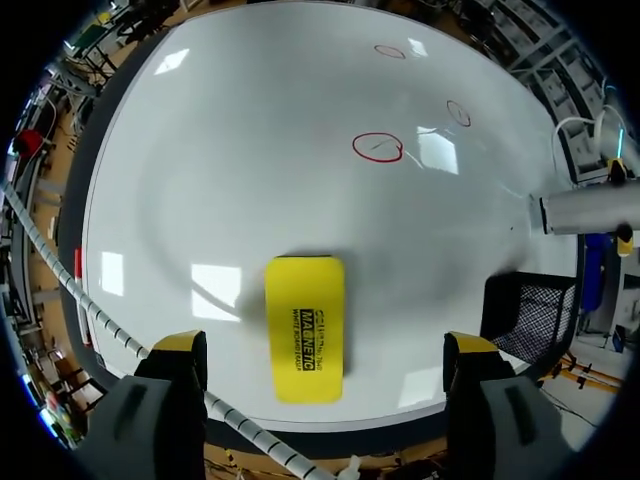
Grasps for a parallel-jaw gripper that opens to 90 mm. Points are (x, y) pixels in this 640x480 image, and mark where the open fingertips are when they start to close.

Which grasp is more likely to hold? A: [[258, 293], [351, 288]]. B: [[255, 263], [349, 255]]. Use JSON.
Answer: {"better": "A", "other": "off_balance"}

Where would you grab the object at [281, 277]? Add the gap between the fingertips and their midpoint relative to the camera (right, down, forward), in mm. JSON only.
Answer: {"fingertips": [[258, 330], [353, 328]], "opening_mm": 71, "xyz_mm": [-15, 62, 144]}

